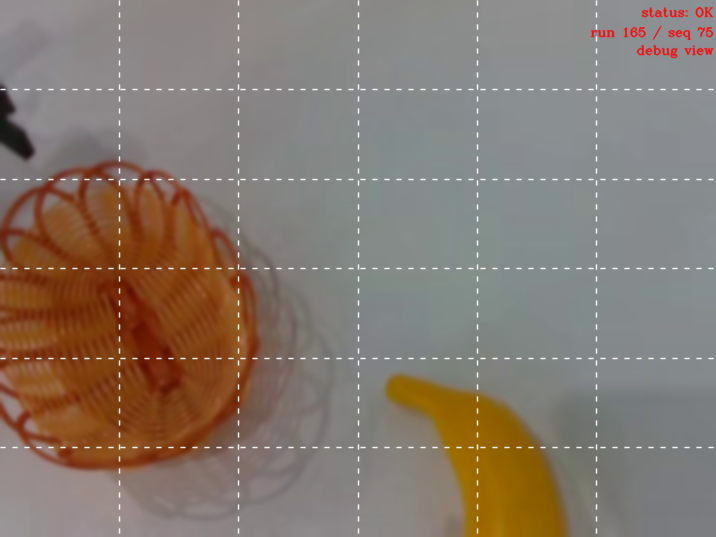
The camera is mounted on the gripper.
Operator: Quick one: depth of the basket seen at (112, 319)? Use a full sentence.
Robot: Along the camera's viewing axis, the basket seen at (112, 319) is 363 mm out.
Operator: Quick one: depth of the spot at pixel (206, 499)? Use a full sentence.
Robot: The camera sees the spot at pixel (206, 499) at a depth of 306 mm.
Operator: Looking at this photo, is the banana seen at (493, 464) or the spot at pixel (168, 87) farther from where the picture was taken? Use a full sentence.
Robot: Of the banana seen at (493, 464) and the spot at pixel (168, 87), the one farther from the camera is the spot at pixel (168, 87).
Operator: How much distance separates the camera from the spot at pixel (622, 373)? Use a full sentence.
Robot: The estimated depth of the spot at pixel (622, 373) from the camera is 300 mm.
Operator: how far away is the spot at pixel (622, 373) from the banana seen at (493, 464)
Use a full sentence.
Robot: The distance from the banana seen at (493, 464) to the spot at pixel (622, 373) is 79 mm.
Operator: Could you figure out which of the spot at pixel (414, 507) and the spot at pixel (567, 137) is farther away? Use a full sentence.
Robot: Between the spot at pixel (567, 137) and the spot at pixel (414, 507), the one that lies farther from the camera is the spot at pixel (567, 137).
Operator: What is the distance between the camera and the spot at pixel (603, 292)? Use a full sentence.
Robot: From where the picture was taken, the spot at pixel (603, 292) is about 322 mm away.
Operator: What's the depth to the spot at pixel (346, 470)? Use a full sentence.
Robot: Along the camera's viewing axis, the spot at pixel (346, 470) is 300 mm out.
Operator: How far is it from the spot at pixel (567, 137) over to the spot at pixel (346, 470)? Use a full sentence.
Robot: A straight line from the spot at pixel (567, 137) to the spot at pixel (346, 470) would be 217 mm long.
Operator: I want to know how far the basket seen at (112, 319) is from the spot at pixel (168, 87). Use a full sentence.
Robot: distance from the basket seen at (112, 319) to the spot at pixel (168, 87) is roughly 183 mm
